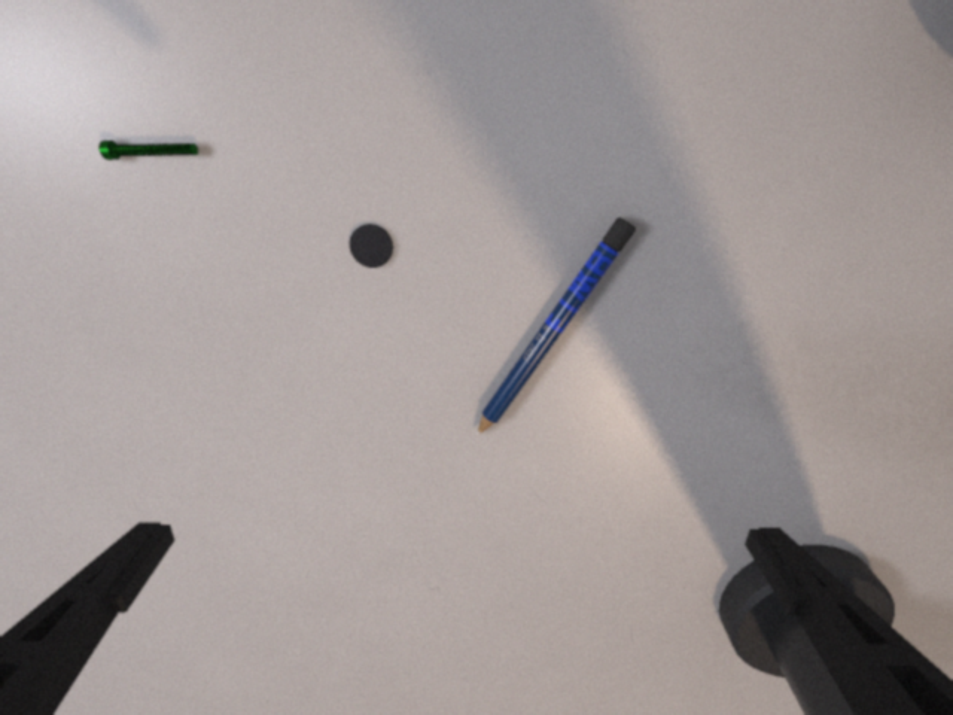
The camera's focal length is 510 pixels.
Distance, please: fingertips to the coin near (371, 246). No need to be exact.
approximately 160 millimetres

Need to know: does aligning with the bolt near (146, 149) require a leftward move of the jaws?
yes

Check the distance from my fingertips to the pen near (557, 321). No need to be exact.
approximately 148 millimetres

